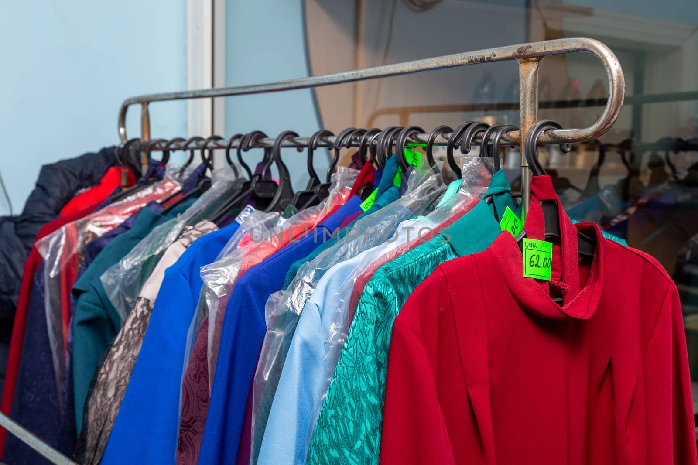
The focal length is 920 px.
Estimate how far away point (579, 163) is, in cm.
301.4
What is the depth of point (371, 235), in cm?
197.8
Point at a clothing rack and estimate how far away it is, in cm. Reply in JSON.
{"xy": [429, 65], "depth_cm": 207.4}
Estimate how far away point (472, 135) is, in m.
2.002
